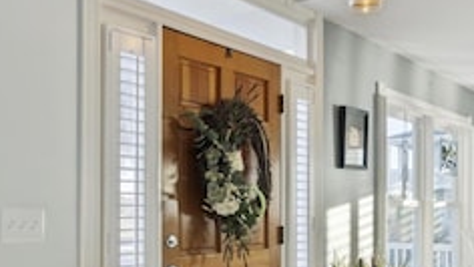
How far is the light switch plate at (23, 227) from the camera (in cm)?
219.3
